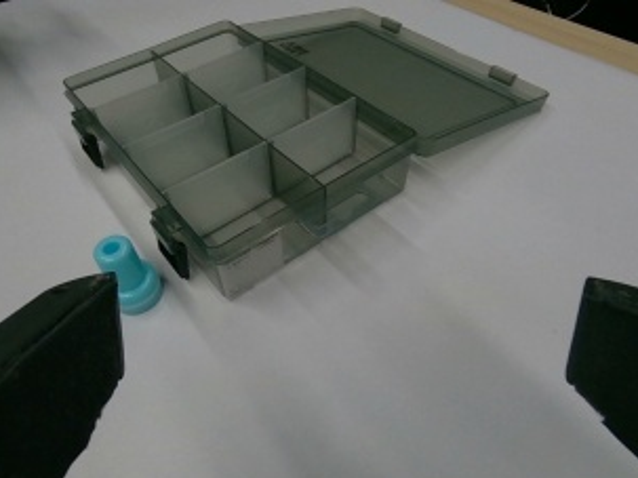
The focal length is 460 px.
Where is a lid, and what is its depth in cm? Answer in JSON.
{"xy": [455, 97], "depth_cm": 32.7}
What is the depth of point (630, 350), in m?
0.070
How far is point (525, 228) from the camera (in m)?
0.250
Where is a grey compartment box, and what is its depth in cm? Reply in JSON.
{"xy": [316, 131], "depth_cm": 26.3}
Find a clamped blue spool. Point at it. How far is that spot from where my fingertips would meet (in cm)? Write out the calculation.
Where the fingertips would meet: at (334, 287), depth ~ 11.2 cm
Clamped blue spool: at (116, 257), depth ~ 20.3 cm
Forward = object depth - fingertip depth = 20.3 - 11.2 = 9.1 cm
Right of the fingertips ~ -8.9 cm
Down from the fingertips ~ -0.7 cm
Distance = sqrt(forward**2 + right**2 + down**2) = sqrt(9.1**2 + (-8.9)**2 + (-0.7)**2) = 12.7 cm
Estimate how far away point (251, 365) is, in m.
0.206
